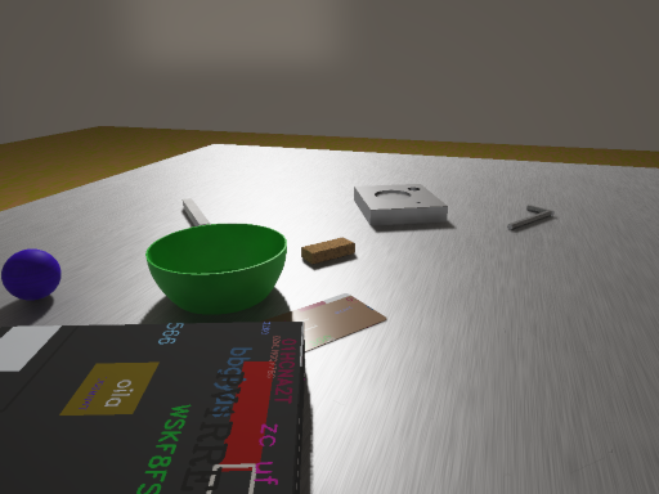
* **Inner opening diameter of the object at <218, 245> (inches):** 4.4
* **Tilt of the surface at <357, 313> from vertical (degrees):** 90
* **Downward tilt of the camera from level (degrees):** 22
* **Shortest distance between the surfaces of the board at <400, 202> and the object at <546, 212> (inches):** 2.7
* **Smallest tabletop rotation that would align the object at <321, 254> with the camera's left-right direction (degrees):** 33
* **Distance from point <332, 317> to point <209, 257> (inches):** 5.8
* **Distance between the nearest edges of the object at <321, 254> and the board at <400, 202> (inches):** 2.9
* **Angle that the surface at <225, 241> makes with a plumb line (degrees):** 16
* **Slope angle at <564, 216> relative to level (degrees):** 0
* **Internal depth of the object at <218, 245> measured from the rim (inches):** 1.6
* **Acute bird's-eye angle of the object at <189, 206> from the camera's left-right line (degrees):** 65
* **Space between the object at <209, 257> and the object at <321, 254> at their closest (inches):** 1.6
